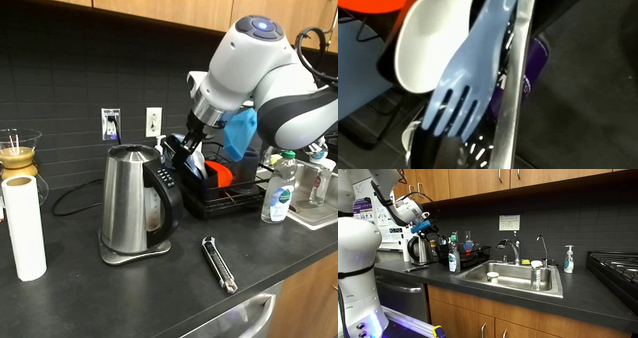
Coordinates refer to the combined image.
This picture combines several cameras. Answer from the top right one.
the blue fork at (476, 66) depth estimate = 0.204 metres
the spot at (507, 10) depth = 0.209 metres
depth to the spot at (420, 75) = 0.199 metres
the spot at (488, 86) distance from viewpoint = 0.206 metres
the spot at (382, 131) z distance from camera = 0.481 metres
